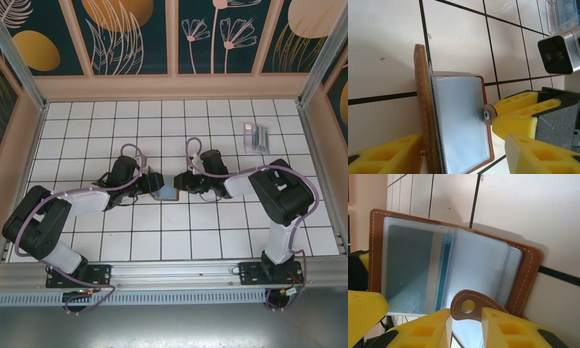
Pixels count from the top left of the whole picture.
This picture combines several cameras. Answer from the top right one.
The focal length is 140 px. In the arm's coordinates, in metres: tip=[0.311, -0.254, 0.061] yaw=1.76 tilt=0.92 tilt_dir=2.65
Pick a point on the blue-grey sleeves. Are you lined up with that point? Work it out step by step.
Blue-grey sleeves: at (460, 119)
Going straight down, the gripper lands at: (430, 133)
Gap right in the picture ≈ 0.028 m
Gap up in the picture ≈ 0.012 m
Picture right, in the arm's axes = (cos(yaw), sin(yaw)) = (cos(1.76), sin(1.76)) = (-0.188, 0.982)
Picture up, in the arm's axes = (-sin(yaw), cos(yaw)) = (-0.982, -0.188)
Move = gap right × picture right + gap up × picture up = 0.028 × (-0.188, 0.982) + 0.012 × (-0.982, -0.188) = (-0.017, 0.025) m
New position = tip + move = (0.311, -0.254) + (-0.017, 0.025) = (0.294, -0.229) m
Distance to move = √((-0.017)² + 0.025²) = 0.030 m
Lined up (within 0.02 m)? 0.030 ≥ 0.02, so no
